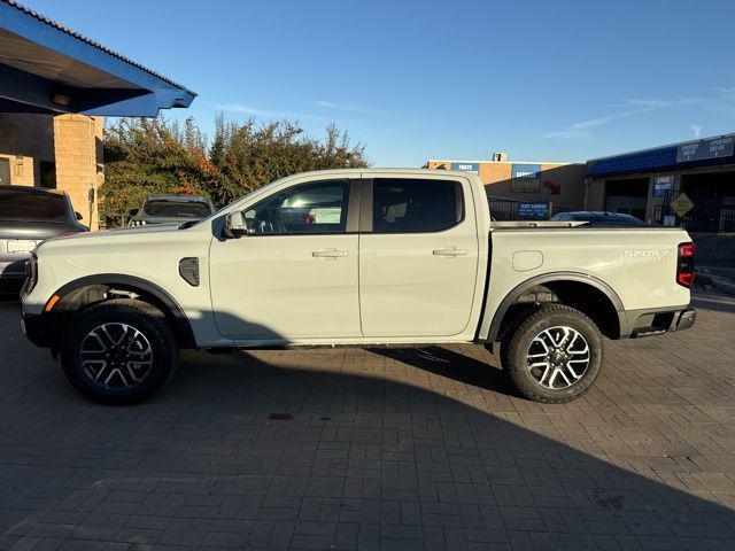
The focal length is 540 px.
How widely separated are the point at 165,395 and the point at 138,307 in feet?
2.90

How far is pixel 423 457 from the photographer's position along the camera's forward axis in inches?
144

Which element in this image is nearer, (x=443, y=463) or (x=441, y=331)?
(x=443, y=463)

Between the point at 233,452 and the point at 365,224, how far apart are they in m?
2.06

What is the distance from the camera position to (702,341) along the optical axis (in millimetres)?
7020

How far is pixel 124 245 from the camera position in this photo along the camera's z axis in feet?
14.3

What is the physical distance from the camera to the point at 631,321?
4.66 m

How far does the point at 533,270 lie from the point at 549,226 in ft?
2.52

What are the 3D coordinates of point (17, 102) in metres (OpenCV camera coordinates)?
(-8.28, -4.09, 12.70)

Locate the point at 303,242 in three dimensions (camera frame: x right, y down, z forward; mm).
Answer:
(-524, -269, 4414)

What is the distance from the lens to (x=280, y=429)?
160 inches

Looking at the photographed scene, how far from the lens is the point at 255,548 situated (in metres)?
2.70

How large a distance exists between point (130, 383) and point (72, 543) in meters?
1.86

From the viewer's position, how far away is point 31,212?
8.02 meters

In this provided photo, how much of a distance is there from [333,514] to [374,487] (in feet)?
1.24

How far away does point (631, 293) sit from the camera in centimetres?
462

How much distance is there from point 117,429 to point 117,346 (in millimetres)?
700

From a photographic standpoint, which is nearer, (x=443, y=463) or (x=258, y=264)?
(x=443, y=463)

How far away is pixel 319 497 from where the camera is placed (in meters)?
3.16

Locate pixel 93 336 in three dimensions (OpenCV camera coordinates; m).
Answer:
(-2.22, 0.50, 4.35)

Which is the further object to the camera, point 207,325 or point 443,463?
point 207,325
